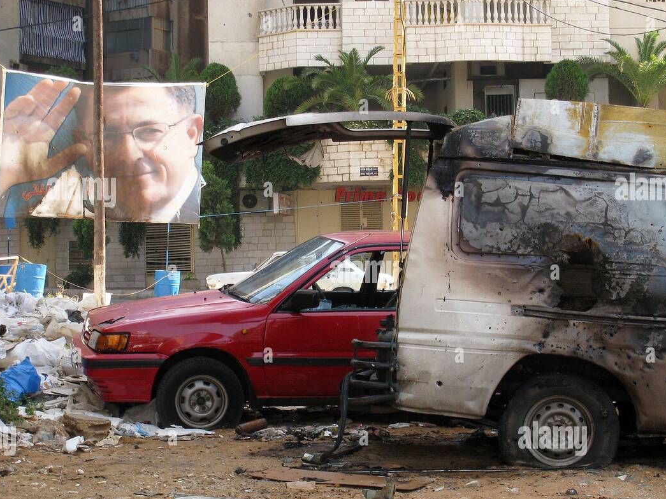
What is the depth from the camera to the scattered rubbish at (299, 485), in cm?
586.7
